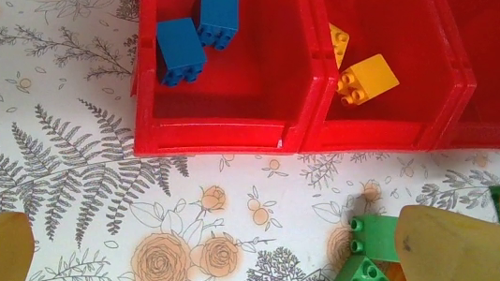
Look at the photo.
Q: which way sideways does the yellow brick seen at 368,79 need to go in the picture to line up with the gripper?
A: left
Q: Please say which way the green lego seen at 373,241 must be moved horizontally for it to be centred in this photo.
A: left
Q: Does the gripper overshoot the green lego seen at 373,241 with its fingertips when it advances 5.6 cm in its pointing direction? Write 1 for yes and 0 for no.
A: 0
